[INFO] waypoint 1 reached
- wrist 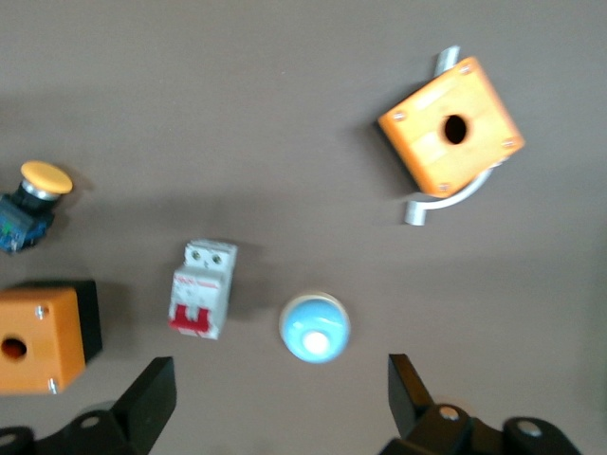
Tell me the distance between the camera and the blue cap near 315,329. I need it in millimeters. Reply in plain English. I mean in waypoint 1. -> Estimated at 322 millimetres.
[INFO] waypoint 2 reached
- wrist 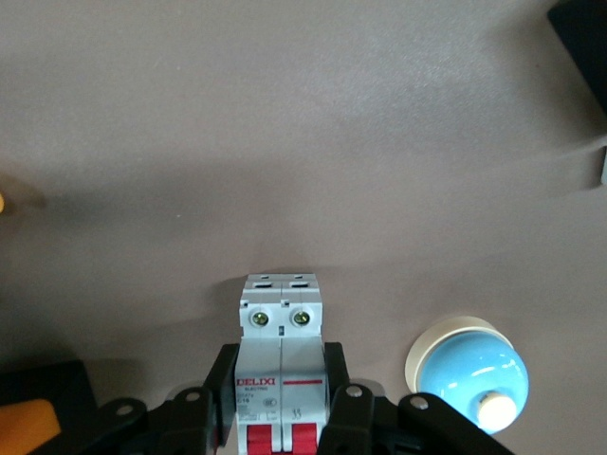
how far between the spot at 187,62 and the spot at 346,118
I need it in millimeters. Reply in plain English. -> Roughly 79 millimetres in a straight line.
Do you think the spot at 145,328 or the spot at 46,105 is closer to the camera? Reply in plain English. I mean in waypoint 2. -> That's the spot at 46,105.
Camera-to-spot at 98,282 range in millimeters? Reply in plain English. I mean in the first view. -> Maybe 352 millimetres.
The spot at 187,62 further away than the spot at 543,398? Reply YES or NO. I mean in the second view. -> NO.
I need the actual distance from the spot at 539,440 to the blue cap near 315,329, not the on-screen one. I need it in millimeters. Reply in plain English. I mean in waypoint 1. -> About 239 millimetres, straight-line.
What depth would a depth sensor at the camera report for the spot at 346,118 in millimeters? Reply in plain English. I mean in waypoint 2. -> The depth is 182 millimetres.
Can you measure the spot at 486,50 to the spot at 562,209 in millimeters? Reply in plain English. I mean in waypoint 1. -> They're about 166 millimetres apart.
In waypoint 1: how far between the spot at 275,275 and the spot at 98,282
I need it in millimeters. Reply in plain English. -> About 172 millimetres.
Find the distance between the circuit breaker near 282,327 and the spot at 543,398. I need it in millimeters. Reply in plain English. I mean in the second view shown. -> Close to 196 millimetres.
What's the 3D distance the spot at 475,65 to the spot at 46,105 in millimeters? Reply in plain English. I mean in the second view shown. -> Roughly 206 millimetres in a straight line.
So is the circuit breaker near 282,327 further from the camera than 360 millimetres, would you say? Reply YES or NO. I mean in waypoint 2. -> NO.
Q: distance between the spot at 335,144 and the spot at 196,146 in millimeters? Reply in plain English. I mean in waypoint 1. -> approx 125 millimetres
